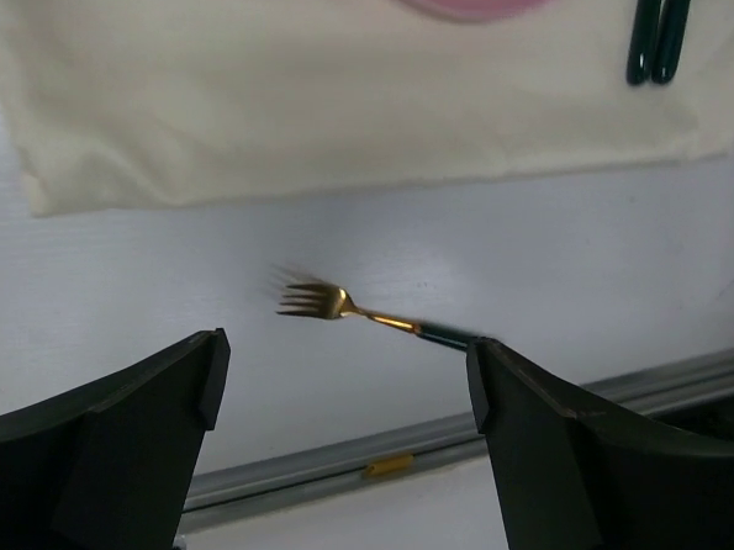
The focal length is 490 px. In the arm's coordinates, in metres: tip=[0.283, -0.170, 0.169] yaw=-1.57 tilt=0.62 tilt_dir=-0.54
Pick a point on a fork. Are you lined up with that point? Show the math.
Fork: pixel (321, 300)
Spot straight below the gripper: (264, 231)
Error right in the picture: about 0.033 m
Error up in the picture: about -0.048 m
Picture right, in the arm's axes = (cos(yaw), sin(yaw)) = (cos(-1.57), sin(-1.57)) = (0.001, -1.000)
Picture up, in the arm's axes = (-sin(yaw), cos(yaw)) = (1.000, 0.001)
Move = error right * picture right + error up * picture up = 0.033 * (0.001, -1.000) + (-0.048) * (1.000, 0.001) = (-0.048, -0.033) m
New position = tip + move = (0.283, -0.170) + (-0.048, -0.033) = (0.235, -0.203) m
Length of the move = sqrt((-0.048)^2 + (-0.033)^2) = 0.058 m
Lined up (within 0.02 m)? 0.058 >= 0.02, so no
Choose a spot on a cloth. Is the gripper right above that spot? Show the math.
Cloth: pixel (146, 99)
Spot straight below the gripper: (264, 231)
Error right in the picture: about -0.055 m
Error up in the picture: about 0.074 m
Picture right, in the arm's axes = (cos(yaw), sin(yaw)) = (cos(-1.57), sin(-1.57)) = (0.001, -1.000)
Picture up, in the arm's axes = (-sin(yaw), cos(yaw)) = (1.000, 0.001)
Move = error right * picture right + error up * picture up = -0.055 * (0.001, -1.000) + 0.074 * (1.000, 0.001) = (0.074, 0.055) m
New position = tip + move = (0.283, -0.170) + (0.074, 0.055) = (0.357, -0.115) m
Length of the move = sqrt(0.074^2 + 0.055^2) = 0.092 m
Lined up (within 0.02 m)? 0.092 >= 0.02, so no
